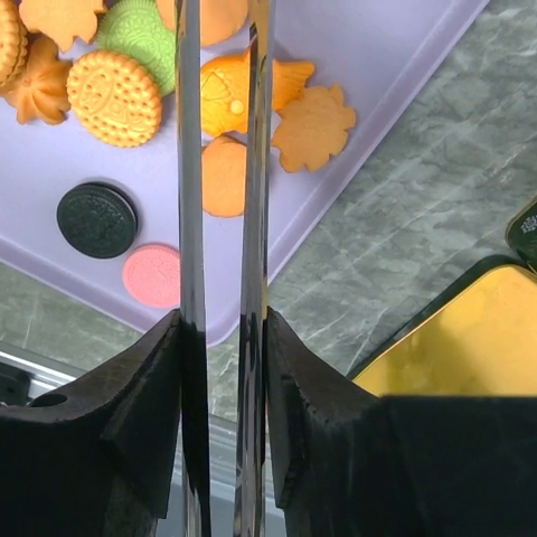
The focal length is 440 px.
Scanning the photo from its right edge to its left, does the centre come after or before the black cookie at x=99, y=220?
before
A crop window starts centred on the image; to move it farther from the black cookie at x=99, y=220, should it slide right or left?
right
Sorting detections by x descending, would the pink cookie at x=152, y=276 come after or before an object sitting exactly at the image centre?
after
